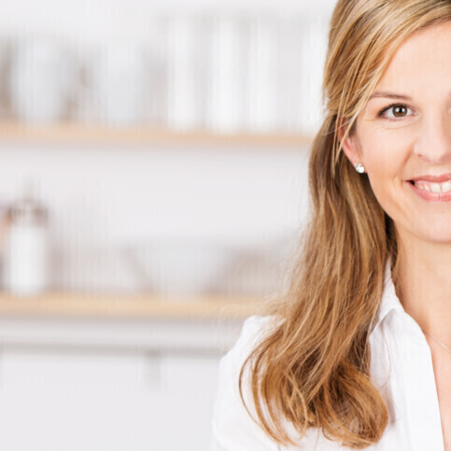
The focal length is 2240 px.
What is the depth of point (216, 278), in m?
3.660
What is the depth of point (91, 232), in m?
3.864
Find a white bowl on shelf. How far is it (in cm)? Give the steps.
Pixel: (181, 266)
Endpoints: (133, 261), (229, 266)
Apparent span = √((229 - 133)² + (266 - 261)²) = 96 px
Real span ≈ 15.6 cm
Depth = focal length × real span / apparent span = 2240 × 15.6 / 96 = 364.0 cm
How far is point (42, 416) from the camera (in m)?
3.901
